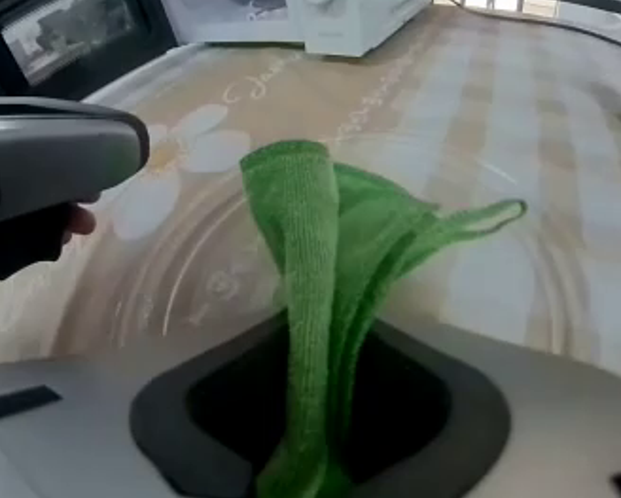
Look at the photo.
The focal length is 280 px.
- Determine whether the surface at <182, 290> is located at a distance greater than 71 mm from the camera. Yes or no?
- yes
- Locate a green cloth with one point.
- <303, 239>
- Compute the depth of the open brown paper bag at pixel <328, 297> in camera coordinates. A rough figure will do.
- not in the image
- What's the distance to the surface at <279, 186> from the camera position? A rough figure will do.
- roughly 98 mm
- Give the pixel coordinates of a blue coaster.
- not in frame
